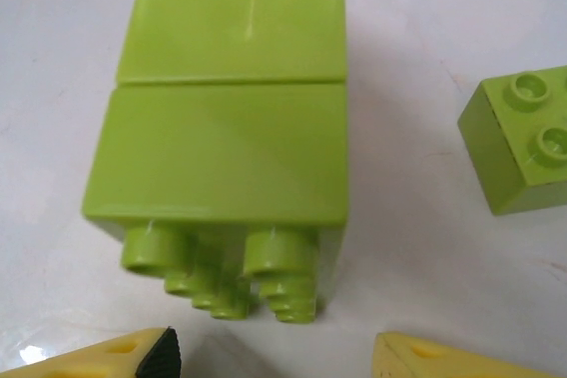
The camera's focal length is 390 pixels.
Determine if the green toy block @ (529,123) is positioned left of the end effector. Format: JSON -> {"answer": false}
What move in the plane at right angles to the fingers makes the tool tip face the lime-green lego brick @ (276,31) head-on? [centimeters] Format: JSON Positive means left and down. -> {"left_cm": 0.1, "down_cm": -7.0}
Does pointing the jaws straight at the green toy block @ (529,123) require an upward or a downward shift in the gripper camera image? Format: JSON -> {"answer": "up"}
